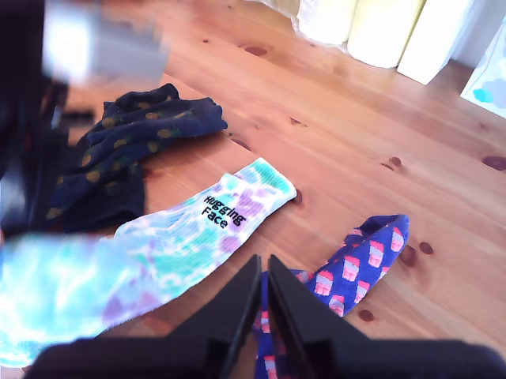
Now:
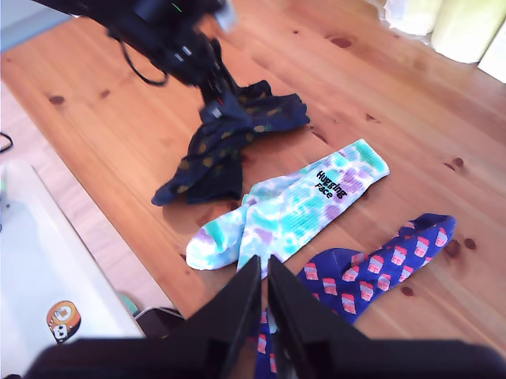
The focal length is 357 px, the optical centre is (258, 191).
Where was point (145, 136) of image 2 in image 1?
hidden
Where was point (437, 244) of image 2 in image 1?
[393, 248]
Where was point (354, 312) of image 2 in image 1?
hidden
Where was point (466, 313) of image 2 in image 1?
[439, 333]
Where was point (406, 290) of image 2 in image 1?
[365, 315]
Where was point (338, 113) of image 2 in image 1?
[260, 118]
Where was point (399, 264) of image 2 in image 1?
[352, 279]
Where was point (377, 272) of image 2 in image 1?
[327, 293]
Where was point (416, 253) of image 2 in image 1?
[370, 262]
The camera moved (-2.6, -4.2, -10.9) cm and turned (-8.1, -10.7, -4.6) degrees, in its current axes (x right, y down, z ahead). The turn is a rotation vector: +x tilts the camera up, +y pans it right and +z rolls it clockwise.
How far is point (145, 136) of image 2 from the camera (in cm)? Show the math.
In image 1: hidden, so can't triangulate
Estimated depth ≈ 58.2 cm
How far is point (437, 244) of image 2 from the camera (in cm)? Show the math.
In image 1: (393, 248)
Lens distortion: small
Corrected for the turn = (393, 248) rotated by (8.1, 10.7, 4.6) degrees = (470, 214)
Shift in x = 470 − 437 = 33 px
Pixels from centre = 470 − 258 = 212 px
Depth = (focal length × move right − pixels from centre × move ahead) ÷ shift = (357 × (-2.6) − 212 × (-10.9)) ÷ 33 = (-928.2 − (-2310.8)) ÷ 33 = 1382.6 ÷ 33 = 41.9 cm
